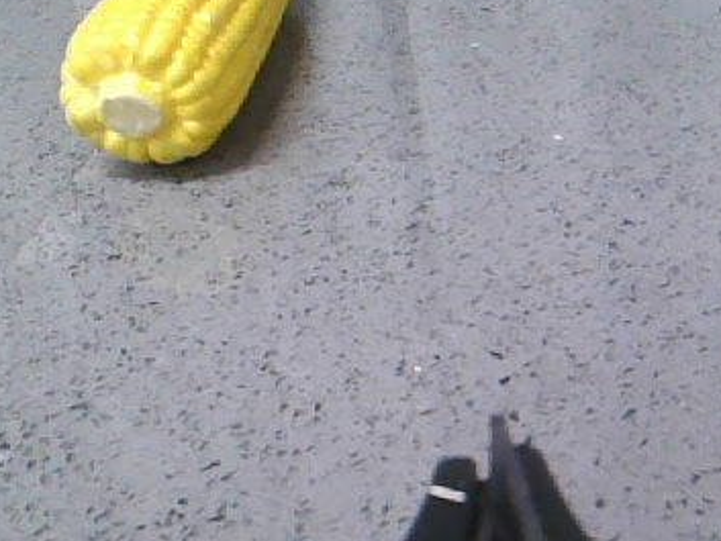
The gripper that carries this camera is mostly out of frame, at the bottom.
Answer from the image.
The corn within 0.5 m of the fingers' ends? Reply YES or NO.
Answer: YES.
